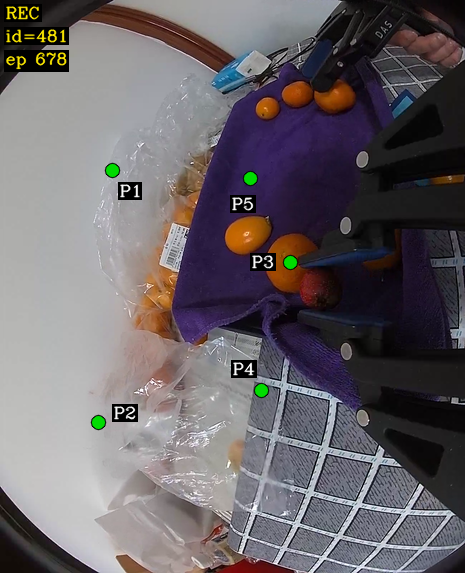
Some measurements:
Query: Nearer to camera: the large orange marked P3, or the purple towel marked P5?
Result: the large orange
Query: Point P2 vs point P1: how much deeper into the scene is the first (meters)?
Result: approx. 0.034 m
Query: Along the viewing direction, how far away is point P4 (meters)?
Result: approx. 0.157 m
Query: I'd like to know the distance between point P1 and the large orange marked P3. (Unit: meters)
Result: approx. 0.275 m
